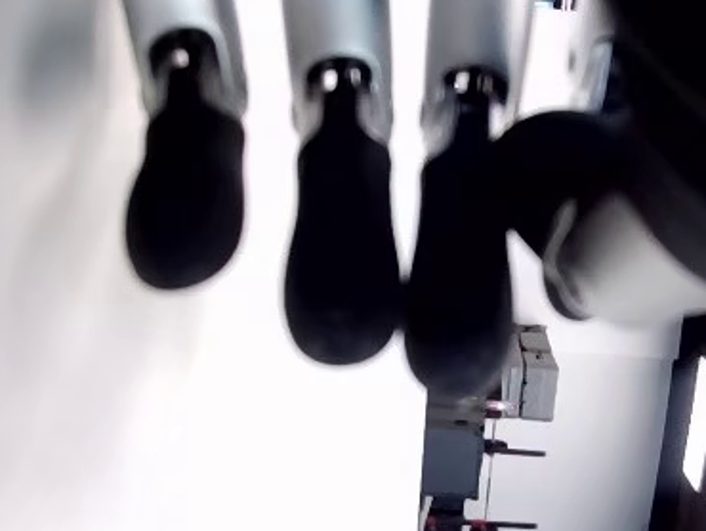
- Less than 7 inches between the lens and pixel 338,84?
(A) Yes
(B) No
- (A)
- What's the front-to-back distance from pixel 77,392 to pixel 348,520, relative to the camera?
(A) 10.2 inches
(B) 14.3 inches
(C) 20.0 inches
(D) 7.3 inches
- (D)
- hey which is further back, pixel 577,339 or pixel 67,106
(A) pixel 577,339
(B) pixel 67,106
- (A)
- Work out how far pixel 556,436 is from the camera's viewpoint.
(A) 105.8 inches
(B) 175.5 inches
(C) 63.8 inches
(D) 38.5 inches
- (A)
